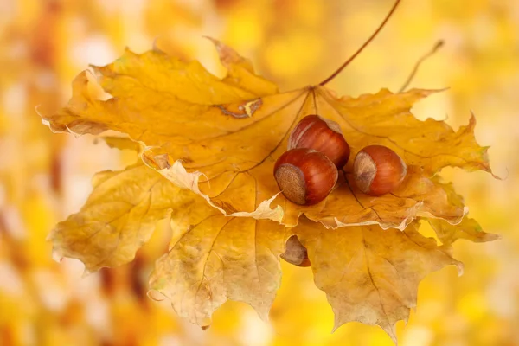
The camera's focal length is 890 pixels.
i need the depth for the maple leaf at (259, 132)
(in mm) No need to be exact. 308 millimeters.
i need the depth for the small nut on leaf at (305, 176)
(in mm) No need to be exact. 270 millimeters.
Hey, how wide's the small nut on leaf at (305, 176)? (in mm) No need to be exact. 19 millimeters.
